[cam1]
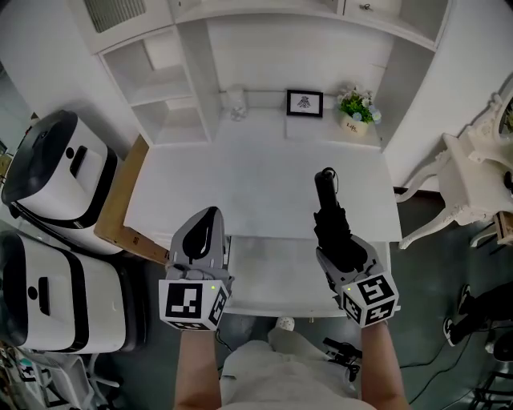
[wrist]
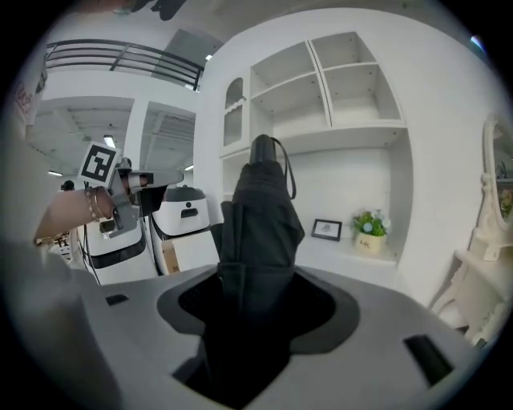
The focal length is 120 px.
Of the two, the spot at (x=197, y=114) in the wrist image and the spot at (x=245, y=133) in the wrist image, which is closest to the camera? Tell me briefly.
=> Going with the spot at (x=245, y=133) in the wrist image.
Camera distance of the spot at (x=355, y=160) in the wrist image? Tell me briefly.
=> Maybe 50.8 centimeters.
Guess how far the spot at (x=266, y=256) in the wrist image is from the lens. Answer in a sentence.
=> The depth is 8.0 centimeters.
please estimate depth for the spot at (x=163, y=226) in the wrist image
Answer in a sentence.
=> The depth is 84.0 centimeters.
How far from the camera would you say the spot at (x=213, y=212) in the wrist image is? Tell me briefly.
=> Approximately 137.9 centimeters.
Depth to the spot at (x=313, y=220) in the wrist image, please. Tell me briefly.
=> 69.1 centimeters from the camera.
